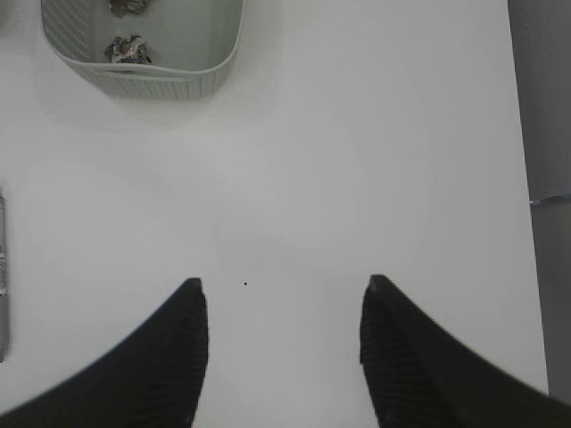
The surface at column 314, row 337 appears at a camera distance of 41 cm.
The surface at column 474, row 144 appears at a camera distance of 47 cm.
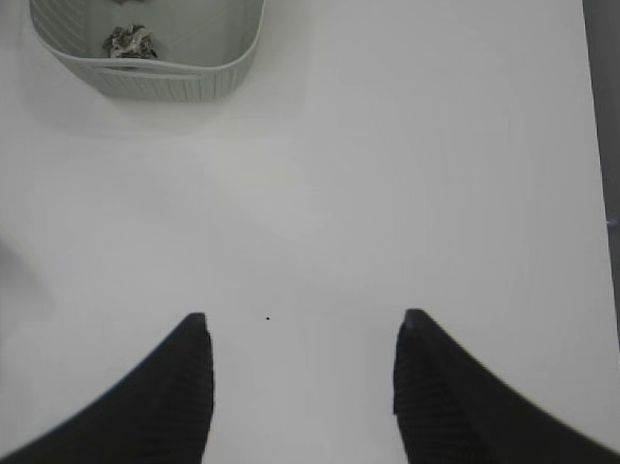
The surface at column 118, row 53 appears at a camera distance of 41 cm.
The surface at column 499, row 388 appears at a camera distance of 8 cm.
